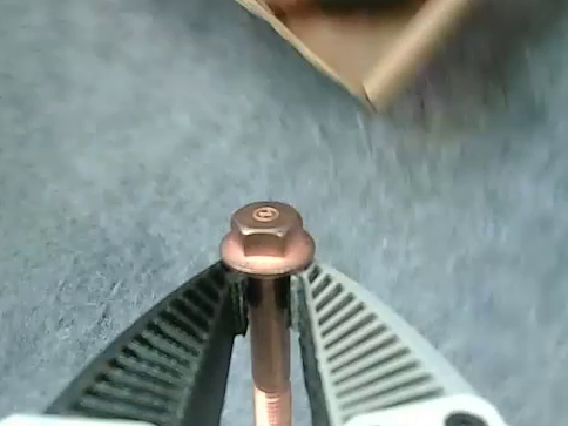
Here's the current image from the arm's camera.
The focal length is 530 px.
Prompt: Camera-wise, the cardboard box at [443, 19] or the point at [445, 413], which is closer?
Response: The point at [445, 413] is nearer the lens.

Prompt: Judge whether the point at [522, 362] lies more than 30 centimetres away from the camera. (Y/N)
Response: N

